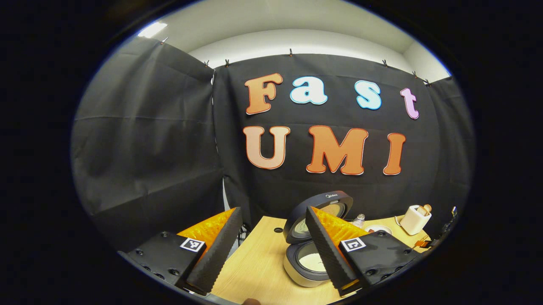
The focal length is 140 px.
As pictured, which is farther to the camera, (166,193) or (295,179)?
(295,179)

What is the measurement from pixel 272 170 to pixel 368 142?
2.159 ft

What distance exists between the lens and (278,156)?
860 millimetres

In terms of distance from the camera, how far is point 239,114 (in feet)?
3.006

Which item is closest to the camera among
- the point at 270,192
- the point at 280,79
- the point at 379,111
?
the point at 379,111

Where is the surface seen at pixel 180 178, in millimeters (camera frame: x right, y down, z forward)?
(-506, 151, 621)

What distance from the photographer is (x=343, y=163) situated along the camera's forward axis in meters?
0.733

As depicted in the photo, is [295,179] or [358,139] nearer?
[358,139]

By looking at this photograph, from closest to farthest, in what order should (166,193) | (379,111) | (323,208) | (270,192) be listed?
(323,208) < (166,193) < (379,111) < (270,192)

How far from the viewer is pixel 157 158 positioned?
48.8 cm

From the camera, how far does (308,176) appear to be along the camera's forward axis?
811 millimetres

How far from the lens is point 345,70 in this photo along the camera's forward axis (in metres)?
0.653

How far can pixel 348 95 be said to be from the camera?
676mm

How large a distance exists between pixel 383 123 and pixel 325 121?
406 millimetres

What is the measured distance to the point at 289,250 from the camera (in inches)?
14.27

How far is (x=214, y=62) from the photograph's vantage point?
89.2 centimetres

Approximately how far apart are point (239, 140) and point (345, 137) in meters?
0.723

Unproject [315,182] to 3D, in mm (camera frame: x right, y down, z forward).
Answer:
(275, 203, 800)

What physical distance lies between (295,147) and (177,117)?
2.423 ft

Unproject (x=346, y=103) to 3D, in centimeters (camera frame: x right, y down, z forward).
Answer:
(45.9, -35.4, 68.7)

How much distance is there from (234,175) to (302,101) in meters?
0.780

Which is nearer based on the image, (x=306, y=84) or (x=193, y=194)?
(x=193, y=194)

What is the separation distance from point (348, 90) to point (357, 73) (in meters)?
0.201
